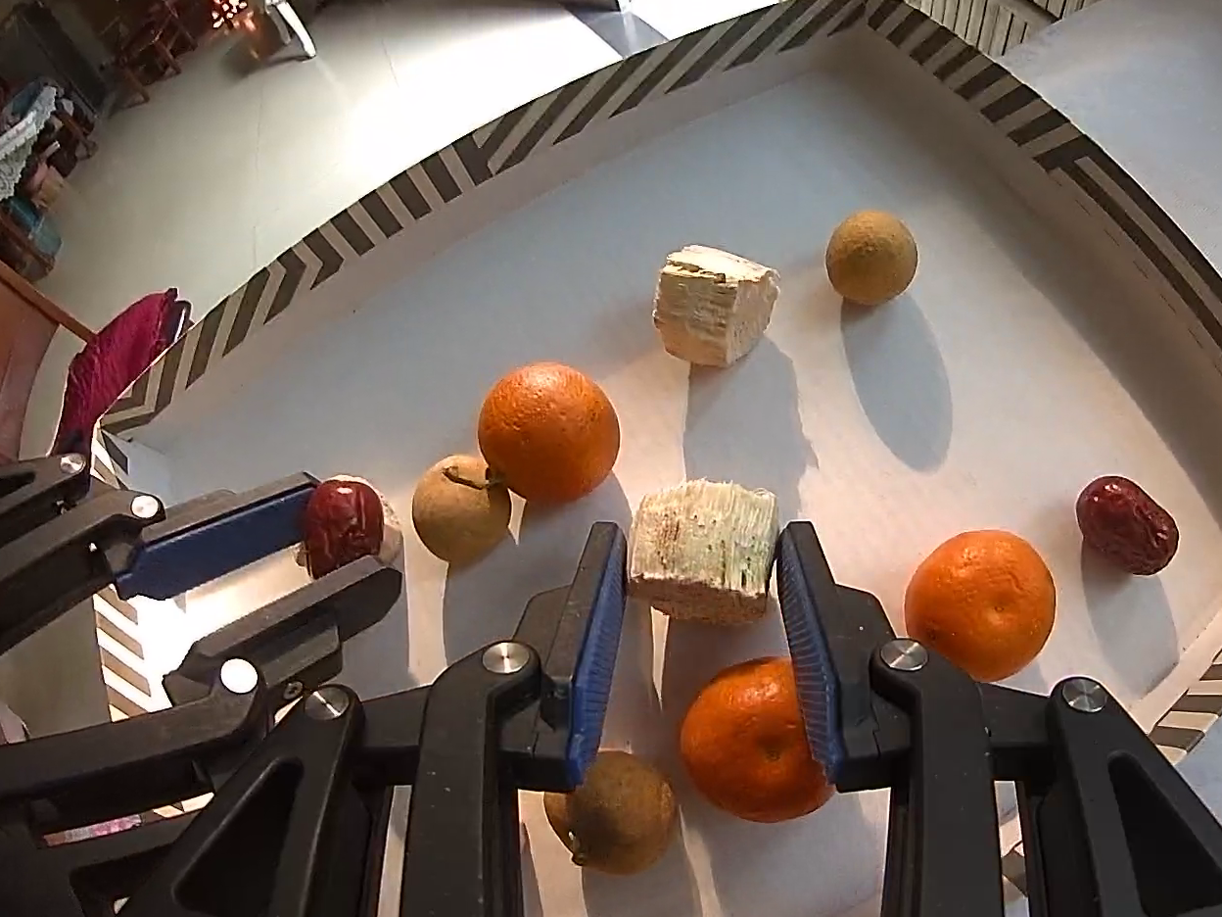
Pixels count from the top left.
Question: The beige chunk located at 699,554 — how wide is it in reality (m)?
Answer: That'd be about 0.027 metres.

Question: Give me the range from the camera to the beige chunk located at 699,554. (Unit: m)
Answer: Roughly 0.107 metres.

